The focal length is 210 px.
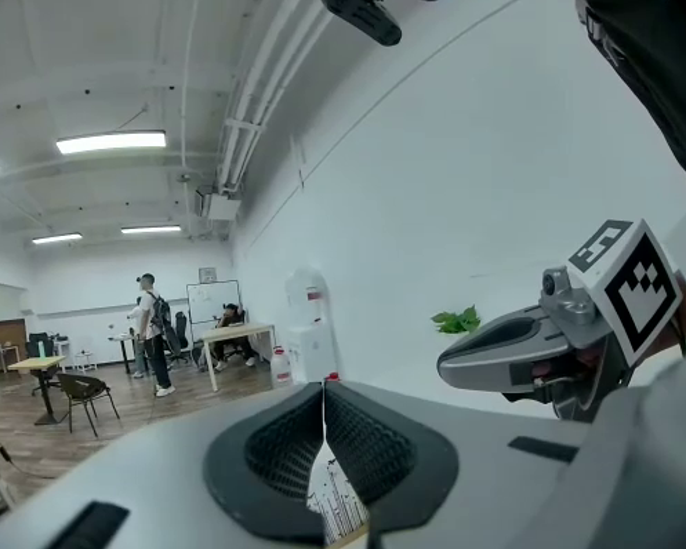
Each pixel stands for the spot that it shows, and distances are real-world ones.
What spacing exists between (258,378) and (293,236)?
6.259 ft

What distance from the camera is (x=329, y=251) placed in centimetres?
154.8

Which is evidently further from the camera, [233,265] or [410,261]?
[233,265]

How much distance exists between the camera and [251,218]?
3.055 meters

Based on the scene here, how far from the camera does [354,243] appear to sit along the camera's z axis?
134.2cm

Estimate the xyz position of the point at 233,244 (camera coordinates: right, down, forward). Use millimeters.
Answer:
(-2400, -682, 4241)

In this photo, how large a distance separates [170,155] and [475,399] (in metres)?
3.774

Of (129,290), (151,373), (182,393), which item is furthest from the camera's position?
(129,290)

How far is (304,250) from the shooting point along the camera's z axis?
72.48 inches

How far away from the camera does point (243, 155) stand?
1.931m

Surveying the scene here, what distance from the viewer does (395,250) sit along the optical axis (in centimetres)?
110.1

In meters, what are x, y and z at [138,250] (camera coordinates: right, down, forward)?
(-4.323, -0.577, 3.258)

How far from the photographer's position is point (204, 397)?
185.7cm

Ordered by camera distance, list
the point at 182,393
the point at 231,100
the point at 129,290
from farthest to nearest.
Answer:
the point at 129,290, the point at 182,393, the point at 231,100

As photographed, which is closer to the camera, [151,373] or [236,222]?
[151,373]

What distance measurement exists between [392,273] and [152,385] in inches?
137.51

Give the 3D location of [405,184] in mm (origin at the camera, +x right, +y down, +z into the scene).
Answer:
(321, -459, 1019)

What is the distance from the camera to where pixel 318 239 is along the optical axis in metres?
1.655

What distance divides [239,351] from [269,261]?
189.2 cm

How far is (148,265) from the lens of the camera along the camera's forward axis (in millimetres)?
3369

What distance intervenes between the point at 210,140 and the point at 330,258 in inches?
99.02

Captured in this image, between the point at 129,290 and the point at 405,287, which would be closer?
the point at 405,287

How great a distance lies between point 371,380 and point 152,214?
4.543 m
